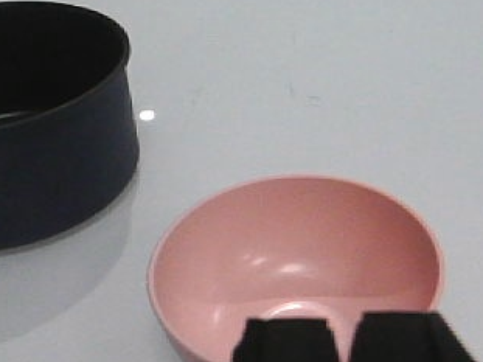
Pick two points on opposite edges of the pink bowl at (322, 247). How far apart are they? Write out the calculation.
Actual size ≈ 13.2 cm
Edges: (151, 297), (438, 250)
Apparent size = √((438 − 151)² + (297 − 250)²) = 291 px
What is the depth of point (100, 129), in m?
0.442
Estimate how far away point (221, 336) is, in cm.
36.9
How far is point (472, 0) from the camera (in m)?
0.738
